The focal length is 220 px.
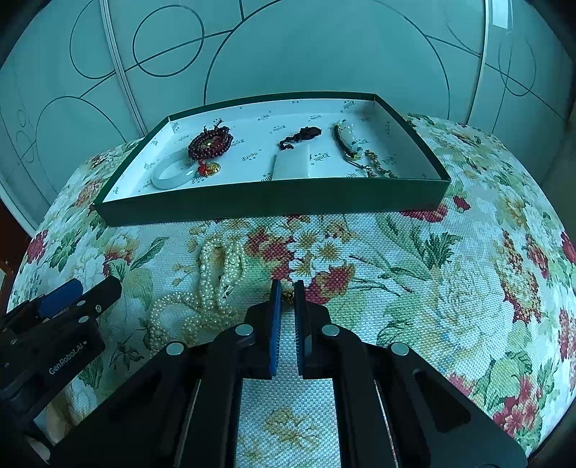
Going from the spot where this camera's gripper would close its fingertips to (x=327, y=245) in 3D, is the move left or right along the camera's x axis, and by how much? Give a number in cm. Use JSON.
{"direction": "right", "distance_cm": 2.6}

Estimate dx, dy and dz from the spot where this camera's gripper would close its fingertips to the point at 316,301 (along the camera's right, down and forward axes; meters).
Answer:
(0.016, 0.005, 0.001)

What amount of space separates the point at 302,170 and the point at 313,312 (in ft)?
0.44

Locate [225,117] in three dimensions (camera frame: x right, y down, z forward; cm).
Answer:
(-9.8, -17.8, 30.2)

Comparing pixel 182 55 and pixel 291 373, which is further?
pixel 182 55

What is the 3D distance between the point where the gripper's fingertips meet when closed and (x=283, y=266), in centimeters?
2.3

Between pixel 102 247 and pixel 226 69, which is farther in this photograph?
pixel 226 69

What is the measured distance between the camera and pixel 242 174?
0.21 meters

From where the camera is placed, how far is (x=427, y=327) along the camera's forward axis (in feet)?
0.36

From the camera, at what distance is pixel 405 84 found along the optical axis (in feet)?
1.00

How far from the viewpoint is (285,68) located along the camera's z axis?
0.992ft

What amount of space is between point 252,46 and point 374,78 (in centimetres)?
21.9

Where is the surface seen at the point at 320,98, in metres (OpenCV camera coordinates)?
(0.046, -0.195, 0.280)

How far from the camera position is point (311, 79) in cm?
31.7

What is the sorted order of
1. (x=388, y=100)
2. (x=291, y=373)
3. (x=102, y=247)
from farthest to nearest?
(x=388, y=100) → (x=102, y=247) → (x=291, y=373)

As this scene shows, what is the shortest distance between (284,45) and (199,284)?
1.214ft

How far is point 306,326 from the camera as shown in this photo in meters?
0.08

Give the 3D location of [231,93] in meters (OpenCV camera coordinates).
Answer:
(-0.104, -0.252, 0.338)

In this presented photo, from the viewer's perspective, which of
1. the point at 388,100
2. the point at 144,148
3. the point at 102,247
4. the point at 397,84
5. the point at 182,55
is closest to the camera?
the point at 102,247

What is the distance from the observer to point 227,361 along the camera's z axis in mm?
61

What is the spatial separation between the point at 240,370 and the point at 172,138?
352 millimetres

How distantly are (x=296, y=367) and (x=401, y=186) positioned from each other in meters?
0.14

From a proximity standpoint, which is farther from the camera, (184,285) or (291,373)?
(184,285)

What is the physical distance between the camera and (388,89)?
1.043 ft

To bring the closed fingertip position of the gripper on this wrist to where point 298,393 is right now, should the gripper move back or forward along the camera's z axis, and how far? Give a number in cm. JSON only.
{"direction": "back", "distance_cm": 3.3}

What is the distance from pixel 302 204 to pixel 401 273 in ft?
0.29

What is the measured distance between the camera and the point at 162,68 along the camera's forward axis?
0.909ft
